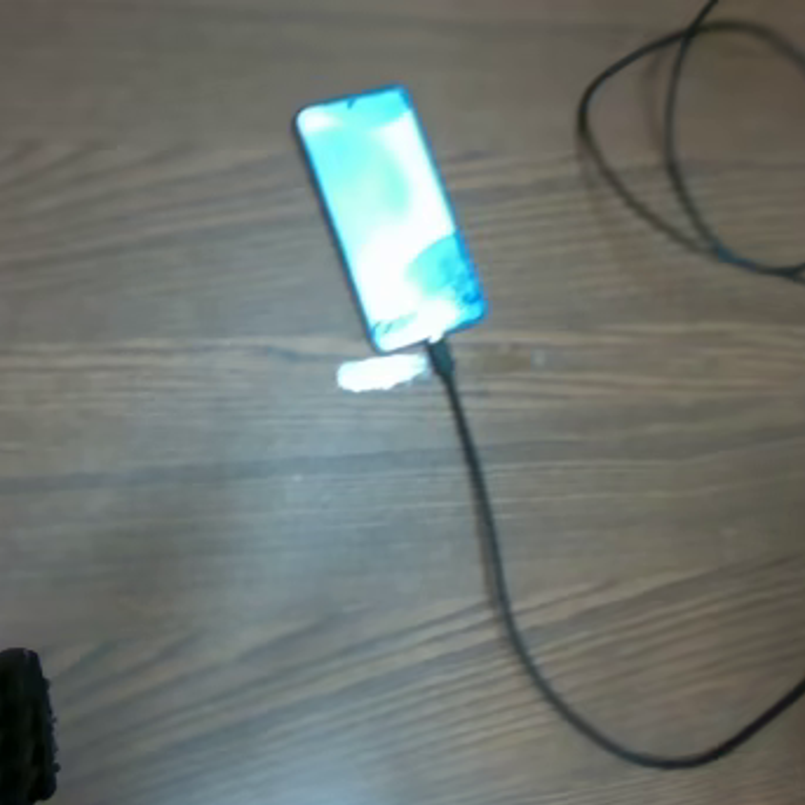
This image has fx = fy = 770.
Can I get the width of the phone at pixel (374, 167)?
Just about 7.4 cm.
From the camera, how far is the phone at pixel (374, 167)?
Depth: 46.8 cm.
How long is it, the phone at pixel (374, 167)?
It comes to about 16.0 cm.
